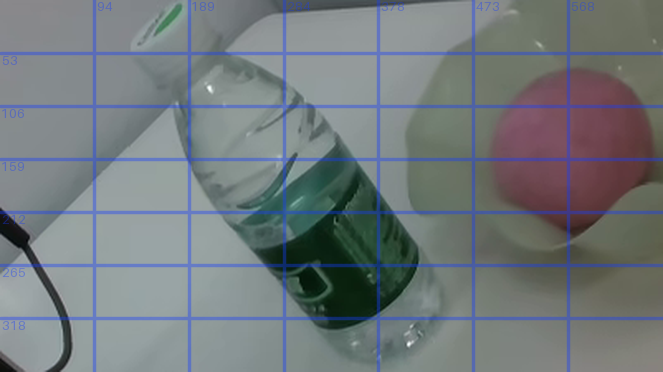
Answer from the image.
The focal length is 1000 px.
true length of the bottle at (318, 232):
7 inches
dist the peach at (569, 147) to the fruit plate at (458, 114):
3 inches
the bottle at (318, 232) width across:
2 inches
